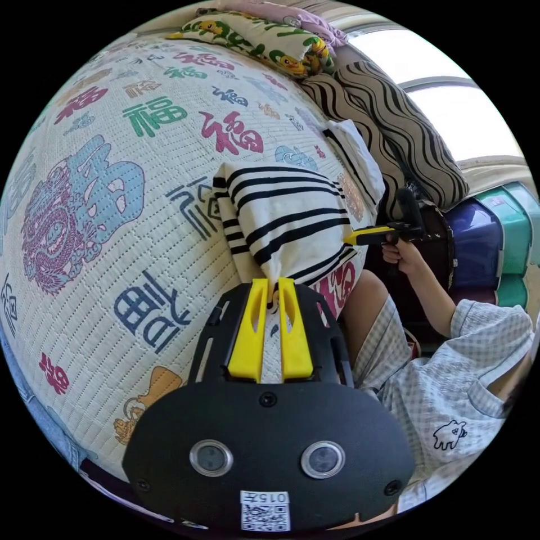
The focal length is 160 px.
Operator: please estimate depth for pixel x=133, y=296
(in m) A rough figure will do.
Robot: ~0.11 metres
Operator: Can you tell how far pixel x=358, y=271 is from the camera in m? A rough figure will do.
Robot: ~0.37 metres
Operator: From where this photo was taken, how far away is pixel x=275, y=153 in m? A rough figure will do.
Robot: ~0.23 metres
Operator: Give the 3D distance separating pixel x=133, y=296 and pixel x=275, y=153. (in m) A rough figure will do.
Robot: ~0.30 metres
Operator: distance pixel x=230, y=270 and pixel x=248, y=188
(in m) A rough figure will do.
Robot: ~0.09 metres
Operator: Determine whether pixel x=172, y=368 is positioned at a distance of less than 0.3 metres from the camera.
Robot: yes
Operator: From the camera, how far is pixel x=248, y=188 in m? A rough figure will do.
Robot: ~0.14 metres
